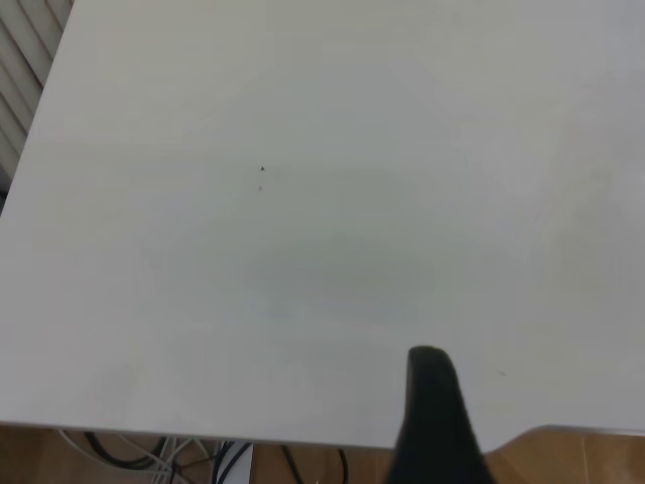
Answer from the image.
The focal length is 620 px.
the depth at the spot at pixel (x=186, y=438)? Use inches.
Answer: Approx. 18.8 inches.
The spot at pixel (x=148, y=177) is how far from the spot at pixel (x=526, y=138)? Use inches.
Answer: Approx. 13.8 inches.
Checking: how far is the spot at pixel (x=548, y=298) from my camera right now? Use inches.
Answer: Approx. 20.0 inches.
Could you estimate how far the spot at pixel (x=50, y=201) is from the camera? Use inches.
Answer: Approx. 22.1 inches.
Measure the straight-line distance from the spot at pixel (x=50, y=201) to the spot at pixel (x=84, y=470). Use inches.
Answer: Approx. 40.6 inches.
